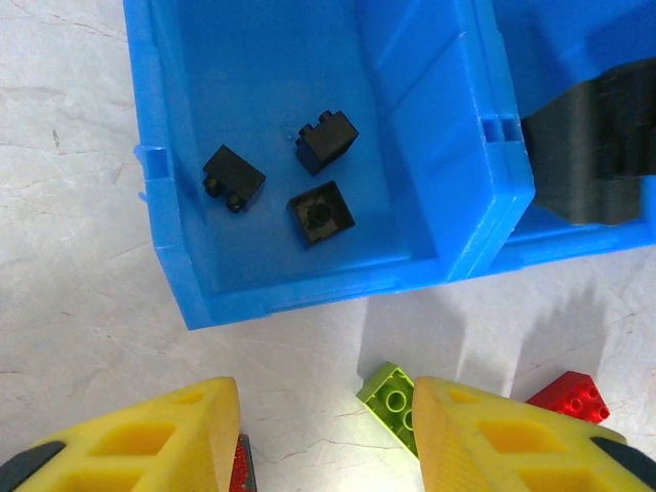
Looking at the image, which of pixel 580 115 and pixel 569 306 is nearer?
pixel 580 115

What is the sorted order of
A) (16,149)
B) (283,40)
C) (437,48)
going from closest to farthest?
(437,48), (16,149), (283,40)

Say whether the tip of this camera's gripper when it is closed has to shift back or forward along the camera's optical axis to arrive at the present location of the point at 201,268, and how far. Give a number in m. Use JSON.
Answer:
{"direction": "forward", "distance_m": 0.103}

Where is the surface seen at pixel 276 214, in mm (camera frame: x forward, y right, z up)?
(265, -30, 21)

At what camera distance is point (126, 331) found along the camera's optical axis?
0.242 metres

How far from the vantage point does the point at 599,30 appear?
0.291m

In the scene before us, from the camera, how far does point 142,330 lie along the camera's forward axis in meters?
0.244

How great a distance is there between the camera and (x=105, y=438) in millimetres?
65

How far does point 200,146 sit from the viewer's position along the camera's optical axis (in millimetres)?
261

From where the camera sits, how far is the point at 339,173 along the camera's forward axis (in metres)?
0.277

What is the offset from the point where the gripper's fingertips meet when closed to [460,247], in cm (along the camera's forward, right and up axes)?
(11.5, 7.1, 3.5)

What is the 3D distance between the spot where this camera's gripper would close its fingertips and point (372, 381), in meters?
0.177

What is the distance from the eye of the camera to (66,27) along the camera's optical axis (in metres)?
0.255

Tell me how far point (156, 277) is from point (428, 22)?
214 mm

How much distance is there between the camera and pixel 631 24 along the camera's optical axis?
271 mm

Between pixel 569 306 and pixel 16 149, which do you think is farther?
pixel 569 306

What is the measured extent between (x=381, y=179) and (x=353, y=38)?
10.7 centimetres

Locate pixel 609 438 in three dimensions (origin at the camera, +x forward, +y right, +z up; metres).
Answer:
(0.063, 0.046, -0.030)

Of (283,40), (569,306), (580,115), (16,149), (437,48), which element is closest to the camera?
(580,115)

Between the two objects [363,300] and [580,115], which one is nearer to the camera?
[580,115]

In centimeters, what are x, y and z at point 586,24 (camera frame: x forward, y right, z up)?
(29.9, 19.8, 16.7)

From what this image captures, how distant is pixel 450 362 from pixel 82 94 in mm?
301

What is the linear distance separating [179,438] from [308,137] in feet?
0.672

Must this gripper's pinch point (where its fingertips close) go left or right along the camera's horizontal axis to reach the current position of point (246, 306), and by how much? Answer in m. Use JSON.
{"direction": "left", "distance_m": 0.039}

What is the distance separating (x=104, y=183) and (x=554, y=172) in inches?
9.88

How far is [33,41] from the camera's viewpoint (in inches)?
9.84

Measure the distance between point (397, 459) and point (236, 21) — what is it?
0.316 m
